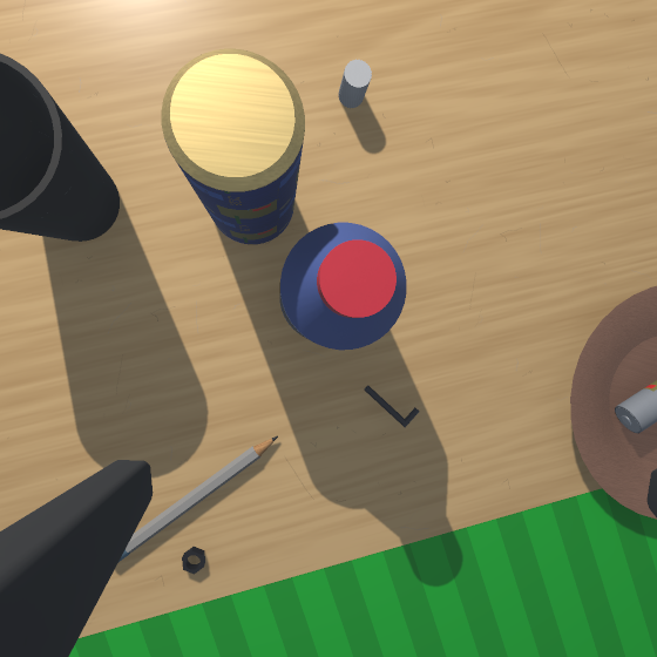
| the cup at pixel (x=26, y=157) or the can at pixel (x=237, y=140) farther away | the cup |
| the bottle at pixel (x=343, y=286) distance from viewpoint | 189 mm |
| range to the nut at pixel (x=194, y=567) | 308 mm |
